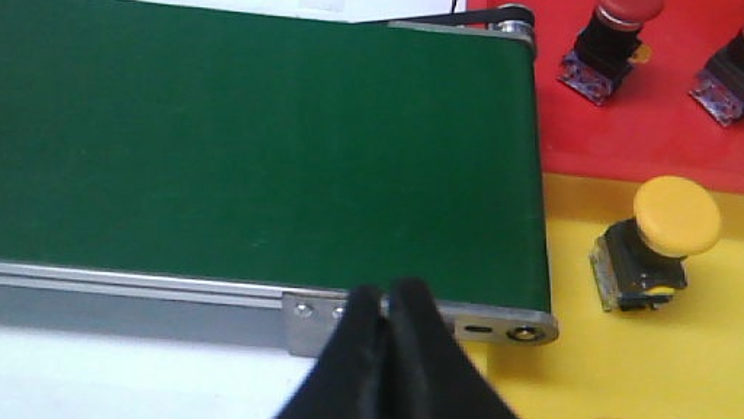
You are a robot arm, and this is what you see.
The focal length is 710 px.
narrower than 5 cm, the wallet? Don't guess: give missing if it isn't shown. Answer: missing
Point to the red tray, then give the depth in centimeters. Don't guess: give missing if it isn't shown. Answer: column 680, row 122, 43.6 cm
How wide is the yellow button where the fingers would close on it in centimeters? Don't guess: give missing if it isn't shown. Answer: 3.6 cm
